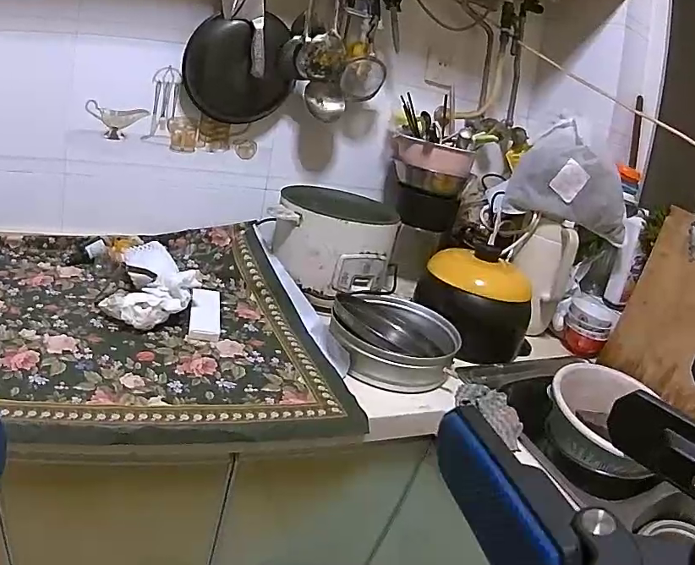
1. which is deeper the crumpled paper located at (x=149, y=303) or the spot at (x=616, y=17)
The spot at (x=616, y=17) is the more distant one.
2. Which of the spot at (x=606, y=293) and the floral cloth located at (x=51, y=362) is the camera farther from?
The more distant is the spot at (x=606, y=293).
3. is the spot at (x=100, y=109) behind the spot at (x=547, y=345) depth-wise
No.
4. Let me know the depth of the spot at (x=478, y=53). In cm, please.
That's 123.6 centimeters.
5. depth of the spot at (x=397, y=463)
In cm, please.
84.1 centimeters.
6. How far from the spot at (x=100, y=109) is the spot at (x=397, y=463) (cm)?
About 87.7 centimeters apart.
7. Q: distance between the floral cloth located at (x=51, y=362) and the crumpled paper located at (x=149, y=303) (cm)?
I get 19.1 centimeters.
